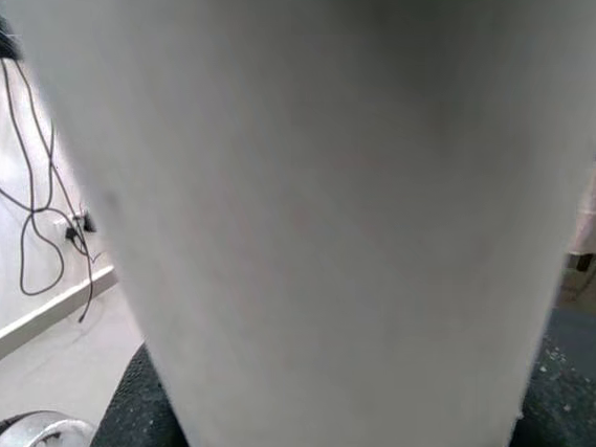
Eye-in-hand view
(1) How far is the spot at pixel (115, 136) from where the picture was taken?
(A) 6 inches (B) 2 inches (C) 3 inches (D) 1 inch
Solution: (B) 2 inches
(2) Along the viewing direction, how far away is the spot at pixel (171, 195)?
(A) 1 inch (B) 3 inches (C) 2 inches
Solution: (C) 2 inches
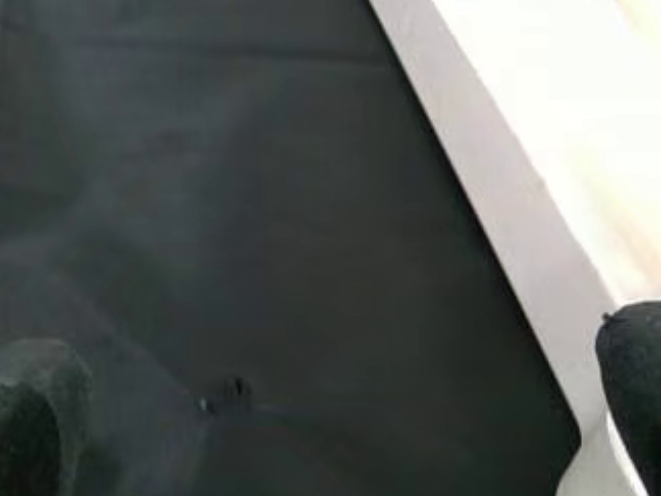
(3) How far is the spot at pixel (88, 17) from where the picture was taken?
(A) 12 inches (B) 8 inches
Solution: (A) 12 inches
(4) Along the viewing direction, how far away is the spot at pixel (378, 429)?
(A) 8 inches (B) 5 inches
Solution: (A) 8 inches
